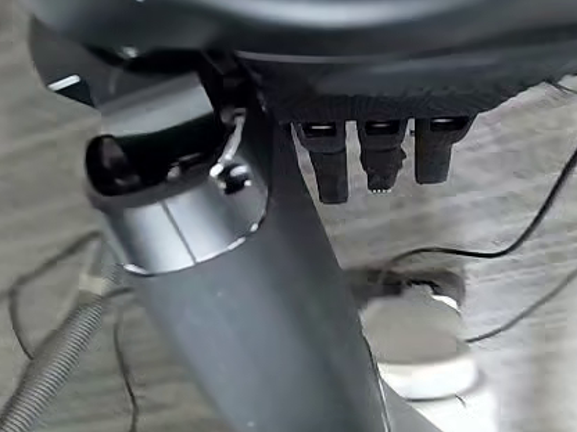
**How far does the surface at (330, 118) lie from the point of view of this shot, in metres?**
about 0.081m

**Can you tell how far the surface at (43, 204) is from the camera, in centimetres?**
about 79.8cm

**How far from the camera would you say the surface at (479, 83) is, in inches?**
about 2.4in

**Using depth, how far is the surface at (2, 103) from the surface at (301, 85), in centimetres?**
about 94.4cm

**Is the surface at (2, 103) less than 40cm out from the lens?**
no

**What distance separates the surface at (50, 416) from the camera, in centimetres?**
about 80.2cm

